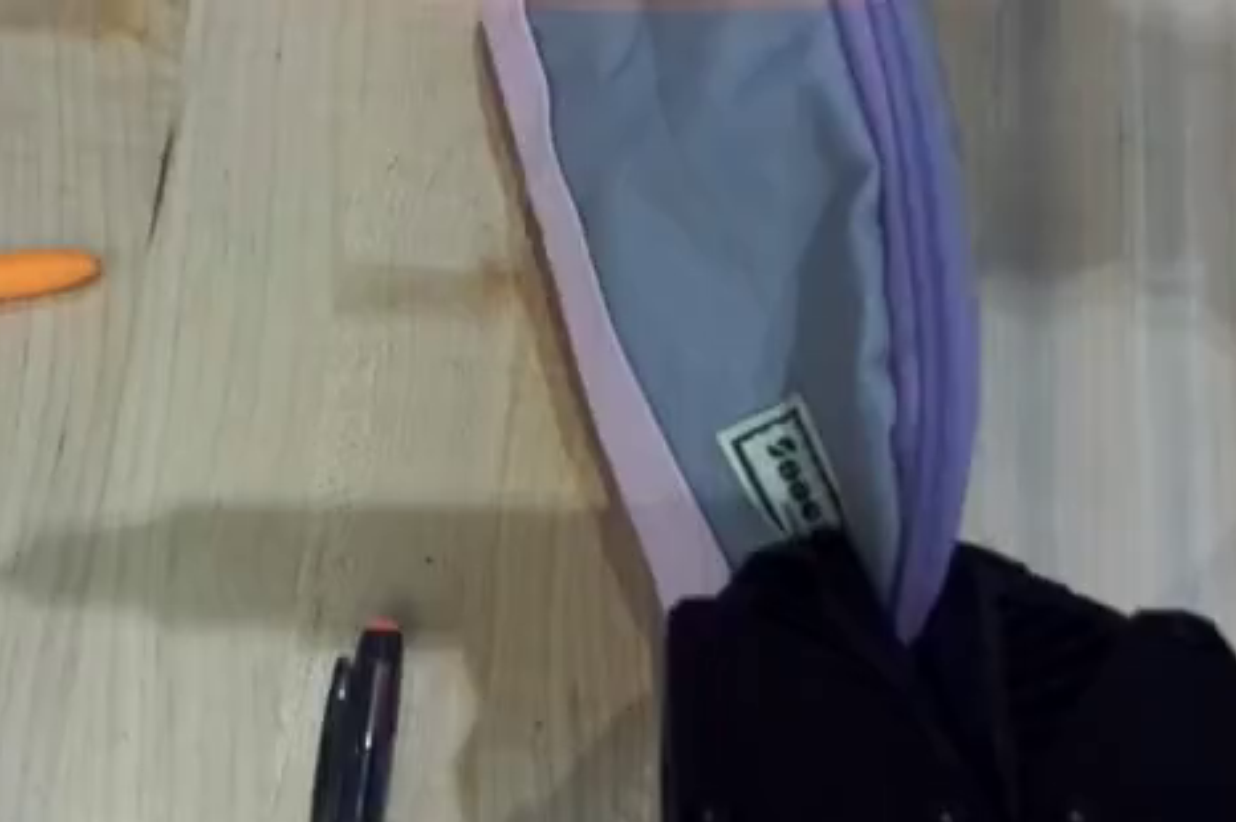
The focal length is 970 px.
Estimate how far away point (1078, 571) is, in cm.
27.9
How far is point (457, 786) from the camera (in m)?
0.233
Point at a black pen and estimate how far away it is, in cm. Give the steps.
Position in the image: (356, 794)
Edge pixels: (316, 781), (387, 790)
Size in pixels = √((387 - 316)² + (790 - 781)²) = 72 px
Real size ≈ 1.6 cm
Distance from the camera = focal length · real size / size in pixels = 970 · 1.6 / 72 = 21.6 cm
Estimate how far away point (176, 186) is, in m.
0.240
